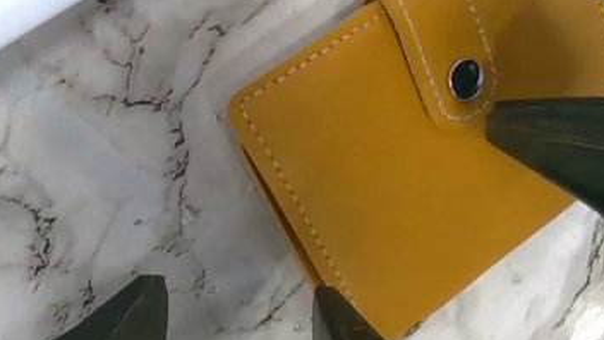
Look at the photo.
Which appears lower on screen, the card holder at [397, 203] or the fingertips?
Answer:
the fingertips
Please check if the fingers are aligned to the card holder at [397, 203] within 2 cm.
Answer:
no
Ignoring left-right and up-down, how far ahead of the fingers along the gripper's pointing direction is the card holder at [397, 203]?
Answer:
~0.9 in
